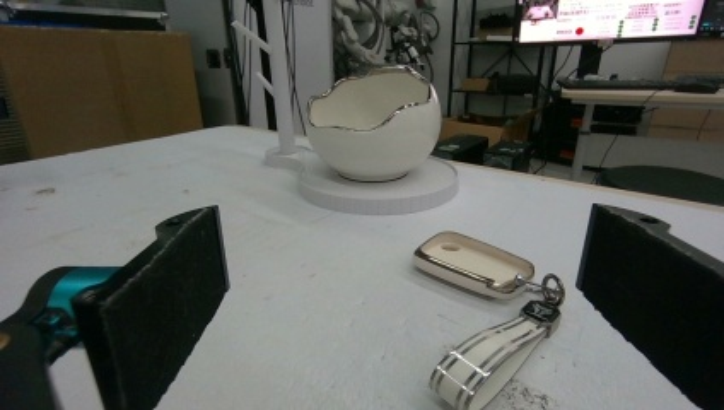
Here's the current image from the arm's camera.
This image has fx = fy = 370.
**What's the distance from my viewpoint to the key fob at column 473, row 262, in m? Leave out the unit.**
0.230

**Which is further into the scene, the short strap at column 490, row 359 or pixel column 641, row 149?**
pixel column 641, row 149

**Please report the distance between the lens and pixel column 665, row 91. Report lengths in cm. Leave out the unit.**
115.5

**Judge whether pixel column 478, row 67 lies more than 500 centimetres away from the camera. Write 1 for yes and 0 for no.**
0

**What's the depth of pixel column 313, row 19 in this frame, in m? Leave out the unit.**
2.169

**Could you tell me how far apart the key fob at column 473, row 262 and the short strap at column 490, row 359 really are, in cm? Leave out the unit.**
8.6

